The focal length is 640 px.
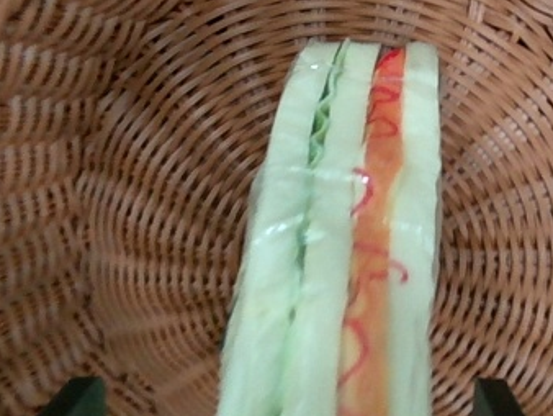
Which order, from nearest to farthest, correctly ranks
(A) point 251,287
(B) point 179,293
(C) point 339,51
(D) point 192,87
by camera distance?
(A) point 251,287
(C) point 339,51
(D) point 192,87
(B) point 179,293

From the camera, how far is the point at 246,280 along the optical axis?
166mm

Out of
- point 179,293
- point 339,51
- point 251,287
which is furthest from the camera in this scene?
point 179,293

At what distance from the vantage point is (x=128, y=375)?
0.276 metres

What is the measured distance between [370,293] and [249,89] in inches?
4.21

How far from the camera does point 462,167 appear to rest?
22.9 centimetres

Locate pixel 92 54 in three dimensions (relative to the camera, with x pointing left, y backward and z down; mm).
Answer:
(65, -232, -55)

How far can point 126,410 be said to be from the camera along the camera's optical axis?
0.276 metres

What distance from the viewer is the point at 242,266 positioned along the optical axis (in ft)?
0.568

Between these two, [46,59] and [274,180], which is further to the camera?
[46,59]

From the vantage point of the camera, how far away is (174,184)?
25.0cm

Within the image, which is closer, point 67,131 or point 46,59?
point 46,59

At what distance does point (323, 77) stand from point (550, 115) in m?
0.085

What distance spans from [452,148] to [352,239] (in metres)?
0.081

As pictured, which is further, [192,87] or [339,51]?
[192,87]

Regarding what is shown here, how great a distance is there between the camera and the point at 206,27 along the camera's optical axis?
234 millimetres

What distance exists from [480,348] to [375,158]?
110 mm

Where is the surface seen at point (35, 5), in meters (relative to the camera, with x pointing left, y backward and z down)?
(0.075, -0.204, -0.063)

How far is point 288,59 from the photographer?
0.231 meters

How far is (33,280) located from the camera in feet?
0.849

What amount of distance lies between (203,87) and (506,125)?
11.2cm

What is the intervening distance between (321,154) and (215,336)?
113 mm

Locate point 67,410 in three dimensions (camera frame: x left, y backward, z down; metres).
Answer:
(0.043, -0.137, 0.042)
